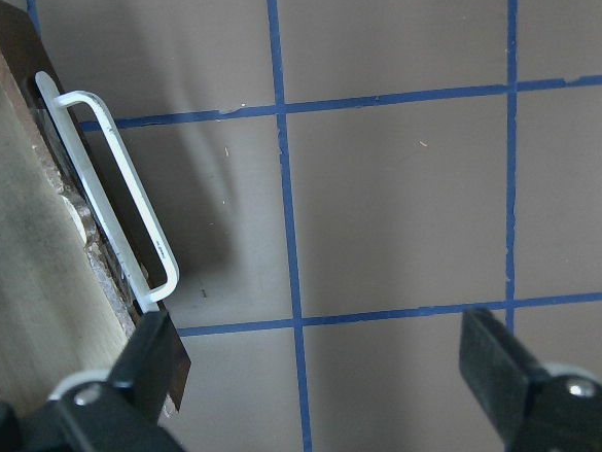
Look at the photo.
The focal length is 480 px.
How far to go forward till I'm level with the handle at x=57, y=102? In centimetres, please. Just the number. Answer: 20
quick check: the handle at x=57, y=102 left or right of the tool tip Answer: left
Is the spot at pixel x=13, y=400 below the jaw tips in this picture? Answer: yes
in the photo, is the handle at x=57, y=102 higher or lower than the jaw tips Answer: higher
